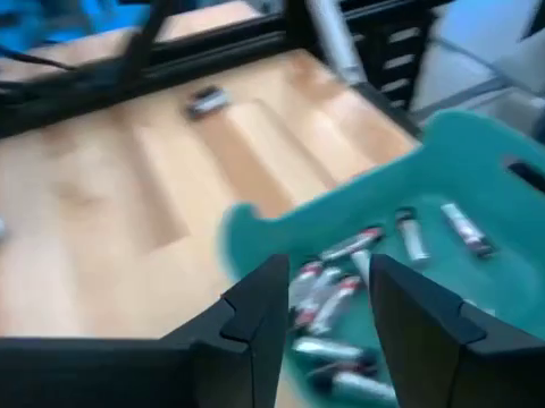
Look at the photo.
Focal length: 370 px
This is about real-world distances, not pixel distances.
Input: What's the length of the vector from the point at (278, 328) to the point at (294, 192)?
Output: About 246 millimetres apart.
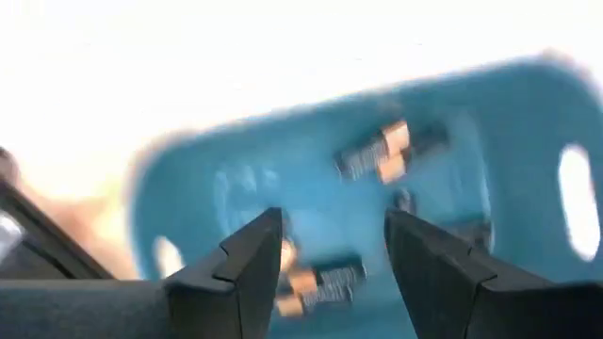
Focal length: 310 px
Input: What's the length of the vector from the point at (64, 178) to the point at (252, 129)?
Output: About 136 millimetres apart.
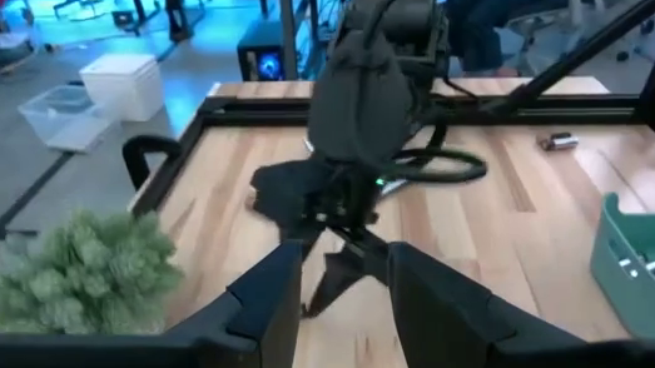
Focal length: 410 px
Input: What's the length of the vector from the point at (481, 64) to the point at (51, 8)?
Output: About 4829 millimetres apart.
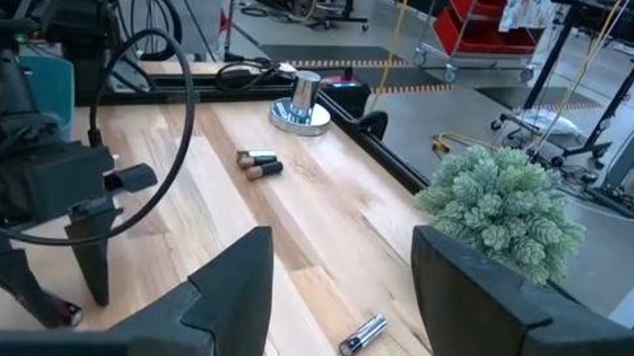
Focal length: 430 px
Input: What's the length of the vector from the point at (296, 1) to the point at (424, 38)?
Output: About 1524 millimetres apart.
